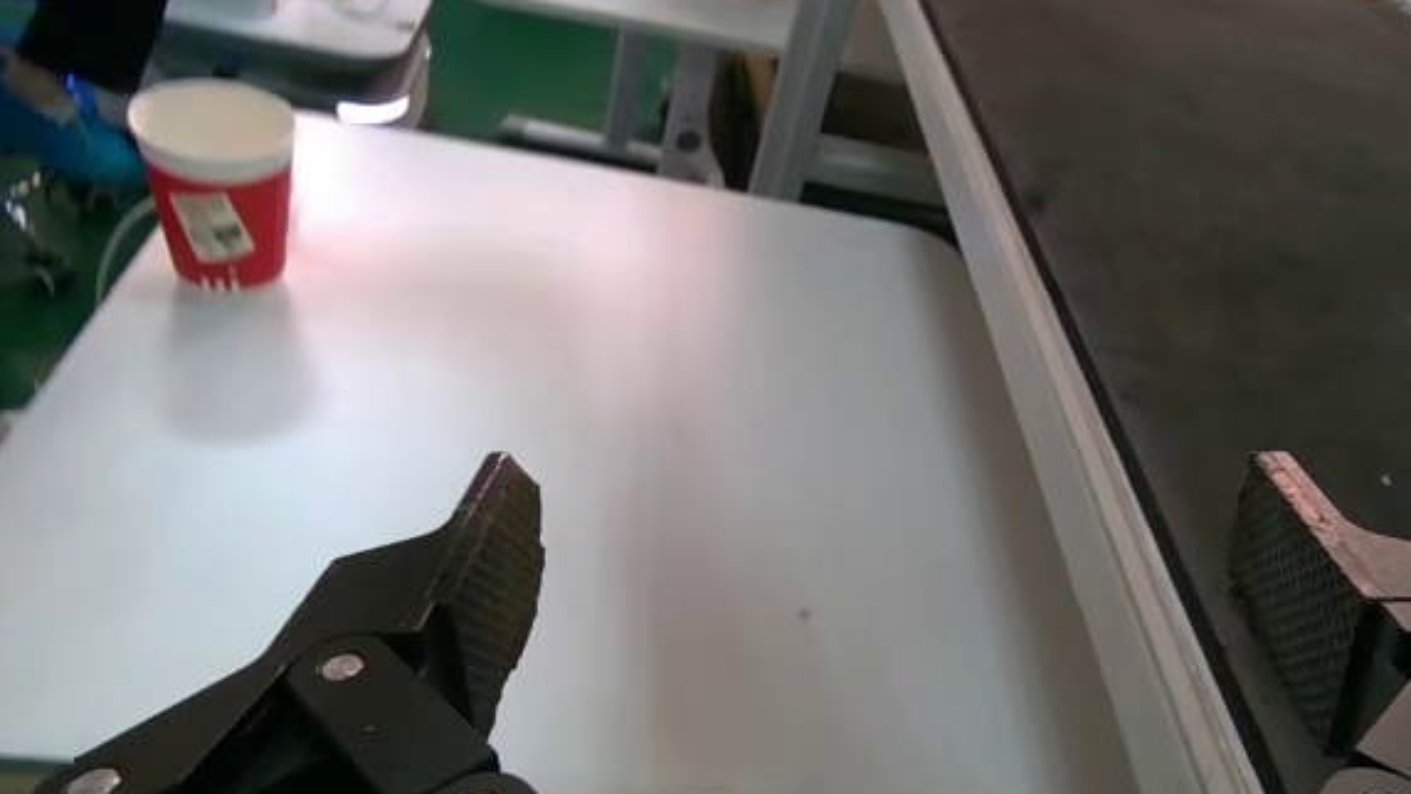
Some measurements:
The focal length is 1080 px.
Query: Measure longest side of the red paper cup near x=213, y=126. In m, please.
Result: 0.121
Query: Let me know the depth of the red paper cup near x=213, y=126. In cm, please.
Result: 60.7
